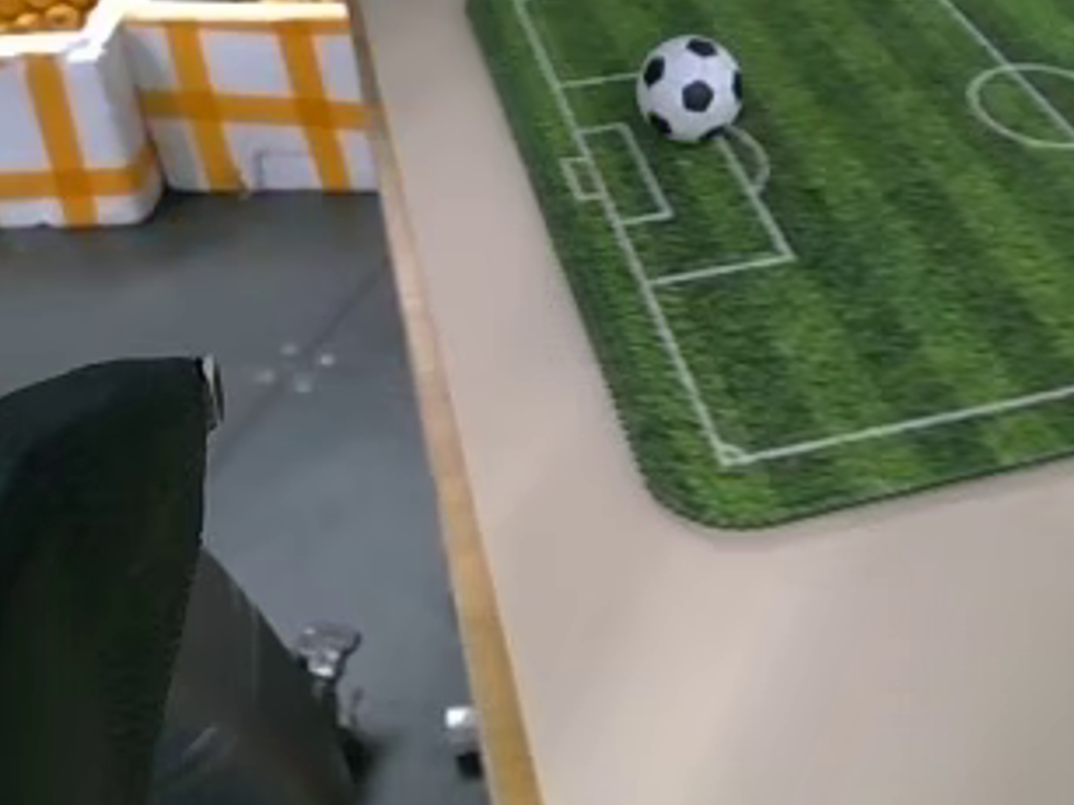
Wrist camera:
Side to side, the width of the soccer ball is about 2.2 cm.
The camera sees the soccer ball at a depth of 29.9 cm.
